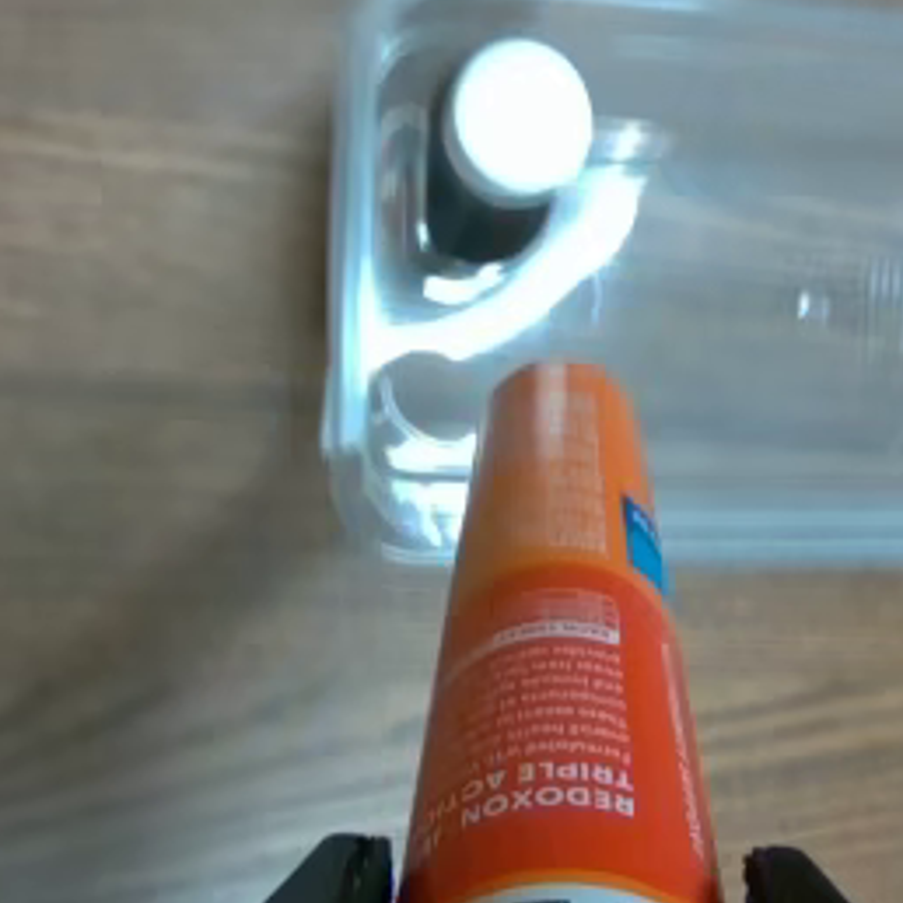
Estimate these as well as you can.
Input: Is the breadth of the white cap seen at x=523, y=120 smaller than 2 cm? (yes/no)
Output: No
